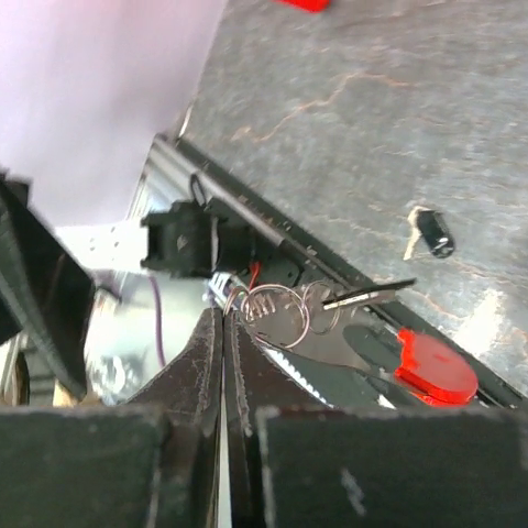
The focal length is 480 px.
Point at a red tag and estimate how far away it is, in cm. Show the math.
Location: (435, 369)
Endpoints: (414, 393), (449, 347)
Apparent size = √((449 − 414)² + (393 − 347)²) = 58 px
Actual size ≈ 2.1 cm
Depth = focal length × actual size ÷ apparent size = 480 × 2.1 ÷ 58 = 17.4 cm
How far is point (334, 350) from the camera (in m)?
0.17
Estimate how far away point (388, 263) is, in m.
0.47
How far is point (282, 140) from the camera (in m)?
0.59
